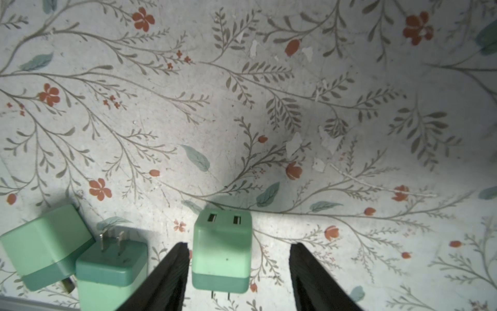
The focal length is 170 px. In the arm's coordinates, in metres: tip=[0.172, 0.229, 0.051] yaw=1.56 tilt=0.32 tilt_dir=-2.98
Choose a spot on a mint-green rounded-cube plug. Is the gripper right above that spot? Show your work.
Mint-green rounded-cube plug: pixel (111, 270)
Spot straight below the gripper: (245, 230)
Offset right in the picture ≈ -0.094 m
Offset up in the picture ≈ -0.030 m
Picture right, in the arm's axes = (cos(yaw), sin(yaw)) = (cos(1.56), sin(1.56)) = (0.011, 1.000)
Picture up, in the arm's axes = (-sin(yaw), cos(yaw)) = (-1.000, 0.011)
Move = offset right * picture right + offset up * picture up = -0.094 * (0.011, 1.000) + (-0.030) * (-1.000, 0.011) = (0.029, -0.094) m
Goal = tip + move = (0.172, 0.229) + (0.029, -0.094) = (0.201, 0.135) m
Length of the move = sqrt(0.029^2 + (-0.094)^2) = 0.098 m
Lined up (within 0.02 m)? 0.098 >= 0.02, so no
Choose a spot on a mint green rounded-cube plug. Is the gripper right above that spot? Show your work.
Mint green rounded-cube plug: pixel (221, 260)
Spot straight below the gripper: (245, 230)
Offset right in the picture ≈ -0.016 m
Offset up in the picture ≈ -0.019 m
Picture right, in the arm's axes = (cos(yaw), sin(yaw)) = (cos(1.56), sin(1.56)) = (0.011, 1.000)
Picture up, in the arm's axes = (-sin(yaw), cos(yaw)) = (-1.000, 0.011)
Move = offset right * picture right + offset up * picture up = -0.016 * (0.011, 1.000) + (-0.019) * (-1.000, 0.011) = (0.019, -0.016) m
Goal = tip + move = (0.172, 0.229) + (0.019, -0.016) = (0.191, 0.213) m
Length of the move = sqrt(0.019^2 + (-0.016)^2) = 0.025 m
Lined up (within 0.02 m)? 0.025 >= 0.02, so no
